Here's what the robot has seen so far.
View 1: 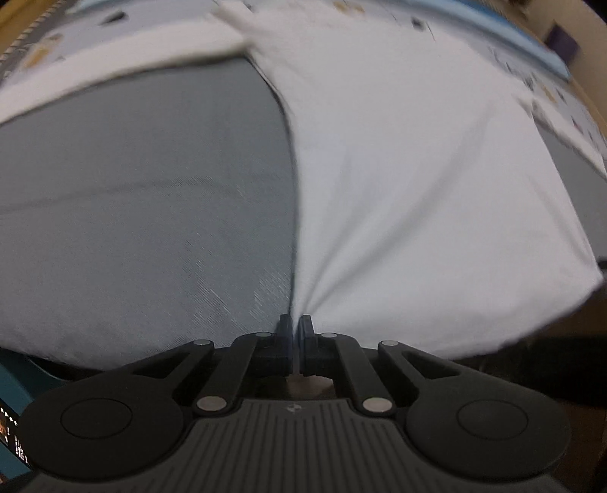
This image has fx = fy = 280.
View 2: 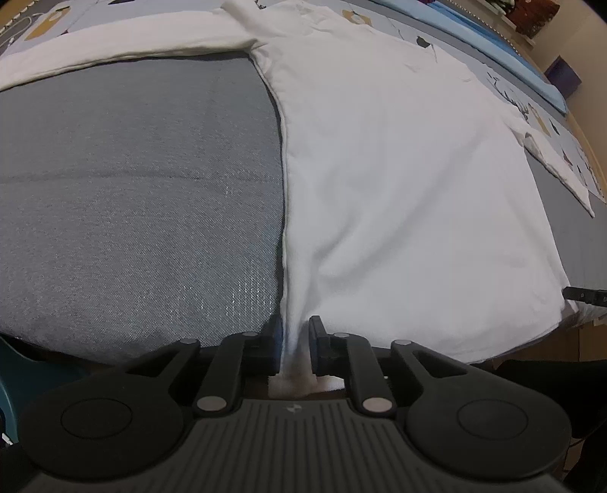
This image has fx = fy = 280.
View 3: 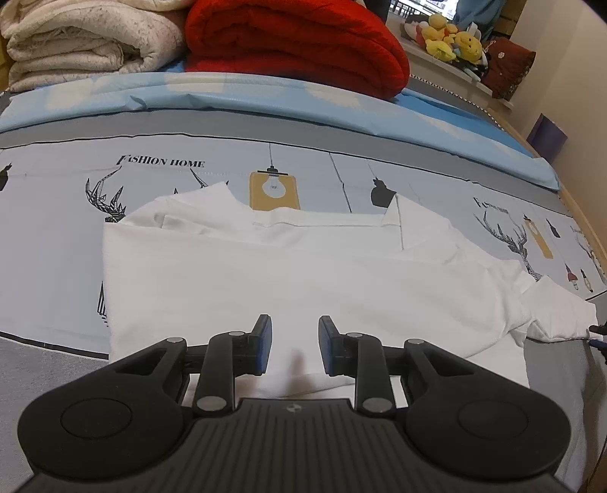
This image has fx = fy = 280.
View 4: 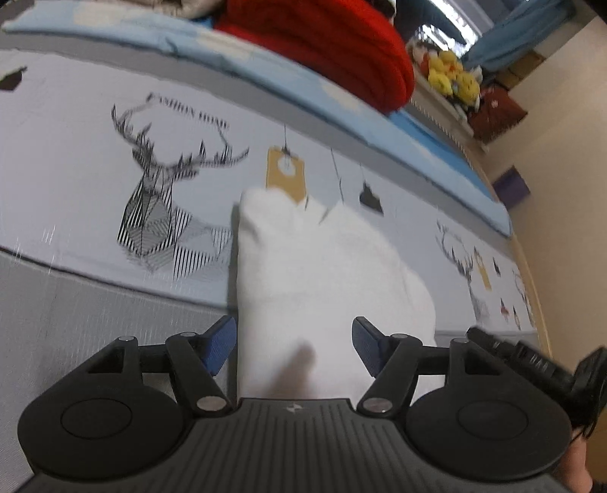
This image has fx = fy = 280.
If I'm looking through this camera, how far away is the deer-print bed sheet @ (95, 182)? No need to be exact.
about 9 inches
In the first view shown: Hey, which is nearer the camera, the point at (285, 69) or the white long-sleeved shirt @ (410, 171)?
the white long-sleeved shirt @ (410, 171)
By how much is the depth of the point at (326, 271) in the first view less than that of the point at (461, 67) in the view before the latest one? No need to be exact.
34 inches
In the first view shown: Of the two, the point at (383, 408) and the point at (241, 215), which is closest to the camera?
the point at (383, 408)
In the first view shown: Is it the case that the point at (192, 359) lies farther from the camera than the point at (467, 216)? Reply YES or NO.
NO
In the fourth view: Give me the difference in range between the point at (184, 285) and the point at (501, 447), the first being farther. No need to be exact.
about 8 inches
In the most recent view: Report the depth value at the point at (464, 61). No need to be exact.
about 54 inches
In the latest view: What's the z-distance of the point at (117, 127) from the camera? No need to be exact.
about 10 inches
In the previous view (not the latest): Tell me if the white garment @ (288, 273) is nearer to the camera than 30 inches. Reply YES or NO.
YES
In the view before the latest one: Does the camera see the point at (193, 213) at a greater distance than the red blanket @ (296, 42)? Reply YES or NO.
NO
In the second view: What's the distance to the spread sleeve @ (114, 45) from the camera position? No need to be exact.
about 9 inches
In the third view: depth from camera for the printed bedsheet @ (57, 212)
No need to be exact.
about 10 inches
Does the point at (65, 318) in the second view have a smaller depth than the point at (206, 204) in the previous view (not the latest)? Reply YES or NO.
YES
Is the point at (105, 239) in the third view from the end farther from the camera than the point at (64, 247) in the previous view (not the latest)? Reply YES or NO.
NO
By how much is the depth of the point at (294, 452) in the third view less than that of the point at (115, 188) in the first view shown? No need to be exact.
6 inches
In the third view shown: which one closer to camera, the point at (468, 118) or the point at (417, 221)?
the point at (417, 221)
